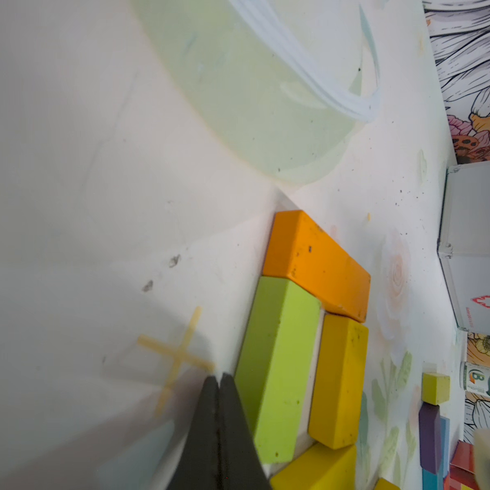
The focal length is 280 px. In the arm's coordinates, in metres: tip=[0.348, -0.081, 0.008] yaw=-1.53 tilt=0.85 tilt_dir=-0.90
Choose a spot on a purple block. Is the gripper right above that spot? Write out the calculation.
Purple block: at (430, 437)
Where the gripper would land: (213, 387)
Offset right in the image: about 0.305 m
Offset up in the image: about -0.158 m
Image right, in the arm's axes = (cos(yaw), sin(yaw)) = (cos(-1.53), sin(-1.53)) = (0.041, -0.999)
Image up, in the arm's axes = (-sin(yaw), cos(yaw)) = (0.999, 0.041)
Move = offset right * image right + offset up * image up = 0.305 * (0.041, -0.999) + (-0.158) * (0.999, 0.041) = (-0.145, -0.311) m
New position = tip + move = (0.348, -0.081) + (-0.145, -0.311) = (0.203, -0.392) m
Length of the move = sqrt((-0.145)^2 + (-0.311)^2) = 0.343 m
Lined up (within 0.02 m)? 0.343 >= 0.02, so no
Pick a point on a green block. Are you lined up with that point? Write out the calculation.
Green block: at (275, 364)
Where the gripper would land: (213, 387)
Offset right in the image: about 0.020 m
Offset up in the image: about 0.006 m
Image right, in the arm's axes = (cos(yaw), sin(yaw)) = (cos(-1.53), sin(-1.53)) = (0.041, -0.999)
Image up, in the arm's axes = (-sin(yaw), cos(yaw)) = (0.999, 0.041)
Move = offset right * image right + offset up * image up = 0.020 * (0.041, -0.999) + 0.006 * (0.999, 0.041) = (0.007, -0.020) m
New position = tip + move = (0.348, -0.081) + (0.007, -0.020) = (0.355, -0.101) m
Length of the move = sqrt(0.007^2 + (-0.020)^2) = 0.021 m
Lined up (within 0.02 m)? 0.021 >= 0.02, so no
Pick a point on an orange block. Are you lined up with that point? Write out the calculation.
Orange block: at (315, 263)
Where the gripper would land: (213, 387)
Offset right in the image: about 0.050 m
Offset up in the image: about 0.039 m
Image right, in the arm's axes = (cos(yaw), sin(yaw)) = (cos(-1.53), sin(-1.53)) = (0.041, -0.999)
Image up, in the arm's axes = (-sin(yaw), cos(yaw)) = (0.999, 0.041)
Move = offset right * image right + offset up * image up = 0.050 * (0.041, -0.999) + 0.039 * (0.999, 0.041) = (0.041, -0.048) m
New position = tip + move = (0.348, -0.081) + (0.041, -0.048) = (0.389, -0.129) m
Length of the move = sqrt(0.041^2 + (-0.048)^2) = 0.063 m
Lined up (within 0.02 m)? 0.063 >= 0.02, so no
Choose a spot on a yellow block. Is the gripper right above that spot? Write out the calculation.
Yellow block: at (338, 381)
Where the gripper would land: (213, 387)
Offset right in the image: about 0.074 m
Offset up in the image: about -0.019 m (as if seen from straight overhead; perspective puts the point's pixel above the landing spot)
Image right, in the arm's axes = (cos(yaw), sin(yaw)) = (cos(-1.53), sin(-1.53)) = (0.041, -0.999)
Image up, in the arm's axes = (-sin(yaw), cos(yaw)) = (0.999, 0.041)
Move = offset right * image right + offset up * image up = 0.074 * (0.041, -0.999) + (-0.019) * (0.999, 0.041) = (-0.016, -0.075) m
New position = tip + move = (0.348, -0.081) + (-0.016, -0.075) = (0.332, -0.156) m
Length of the move = sqrt((-0.016)^2 + (-0.075)^2) = 0.077 m
Lined up (within 0.02 m)? 0.077 >= 0.02, so no
